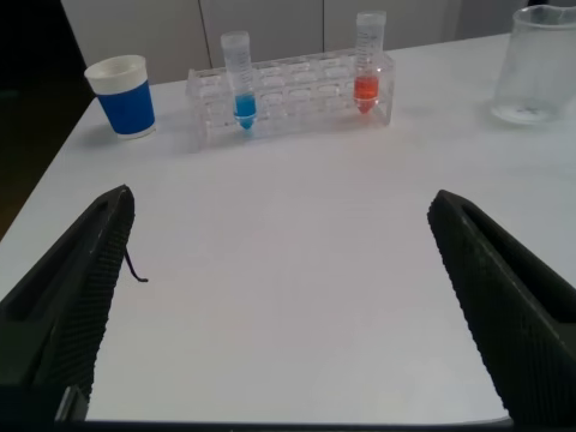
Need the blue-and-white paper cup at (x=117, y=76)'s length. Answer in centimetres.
about 10.6 cm
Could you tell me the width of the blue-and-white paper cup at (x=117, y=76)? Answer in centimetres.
about 6.3 cm
